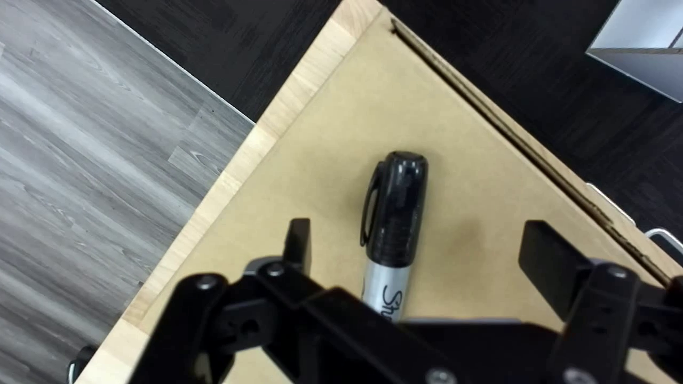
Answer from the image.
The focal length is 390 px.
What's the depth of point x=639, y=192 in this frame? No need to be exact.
116 cm
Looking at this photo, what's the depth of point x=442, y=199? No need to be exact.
19 cm
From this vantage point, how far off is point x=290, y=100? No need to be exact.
26 cm
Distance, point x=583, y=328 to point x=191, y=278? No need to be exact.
10 cm
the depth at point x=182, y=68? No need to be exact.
112 cm
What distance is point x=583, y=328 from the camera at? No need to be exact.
8 cm
